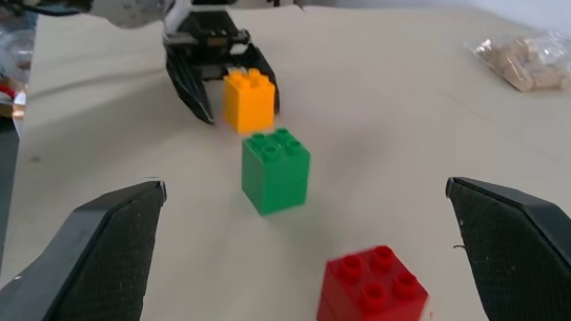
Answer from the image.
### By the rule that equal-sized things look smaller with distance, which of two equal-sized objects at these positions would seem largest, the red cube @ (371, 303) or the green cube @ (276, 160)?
The red cube

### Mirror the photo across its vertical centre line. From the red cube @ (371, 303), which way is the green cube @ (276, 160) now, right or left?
Right

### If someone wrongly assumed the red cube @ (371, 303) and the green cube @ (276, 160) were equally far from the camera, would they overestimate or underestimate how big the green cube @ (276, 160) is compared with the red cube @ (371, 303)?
Underestimate

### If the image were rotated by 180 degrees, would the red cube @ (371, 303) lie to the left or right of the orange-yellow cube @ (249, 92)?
Left

